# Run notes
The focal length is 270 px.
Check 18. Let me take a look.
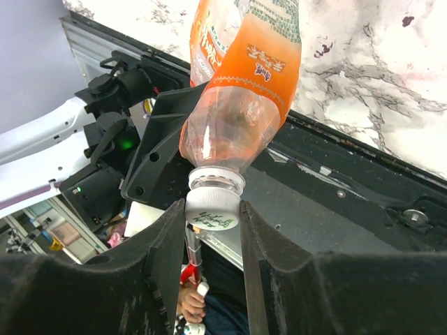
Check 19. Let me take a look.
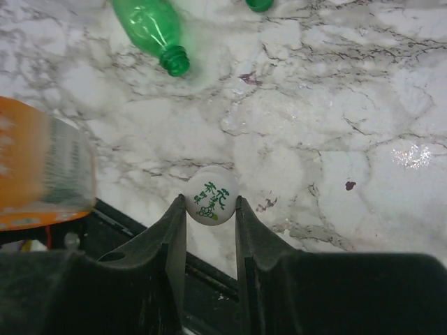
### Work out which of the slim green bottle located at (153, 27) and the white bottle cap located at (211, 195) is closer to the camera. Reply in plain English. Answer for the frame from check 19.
the white bottle cap

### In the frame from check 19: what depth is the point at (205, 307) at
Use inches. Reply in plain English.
The point at (205, 307) sits about 12.4 in away.

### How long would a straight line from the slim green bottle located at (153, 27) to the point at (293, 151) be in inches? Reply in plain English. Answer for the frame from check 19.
I'd say 7.6 in.

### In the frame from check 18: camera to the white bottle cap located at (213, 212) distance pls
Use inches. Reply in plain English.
It's about 5.3 in away.

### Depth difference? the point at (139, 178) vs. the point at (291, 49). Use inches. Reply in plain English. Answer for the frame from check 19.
3.2 in.

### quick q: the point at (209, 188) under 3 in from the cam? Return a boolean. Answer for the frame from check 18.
false

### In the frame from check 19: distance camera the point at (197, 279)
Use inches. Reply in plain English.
Approximately 12.6 in.

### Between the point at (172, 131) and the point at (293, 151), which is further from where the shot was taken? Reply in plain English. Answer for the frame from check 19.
It would be the point at (172, 131).

